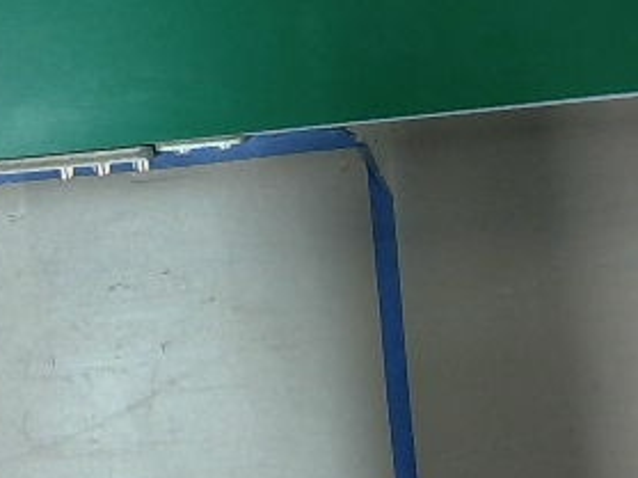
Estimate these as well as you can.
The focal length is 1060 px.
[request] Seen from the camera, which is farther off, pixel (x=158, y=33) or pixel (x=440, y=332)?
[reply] pixel (x=440, y=332)
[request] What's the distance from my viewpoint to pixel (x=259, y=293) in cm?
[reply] approximately 46.4 centimetres
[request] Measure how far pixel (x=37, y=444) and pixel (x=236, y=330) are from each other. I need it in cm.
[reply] approximately 10.3 centimetres
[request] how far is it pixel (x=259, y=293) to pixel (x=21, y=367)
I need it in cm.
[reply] approximately 11.0 centimetres
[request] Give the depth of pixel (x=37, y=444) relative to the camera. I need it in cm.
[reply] approximately 47.3 centimetres
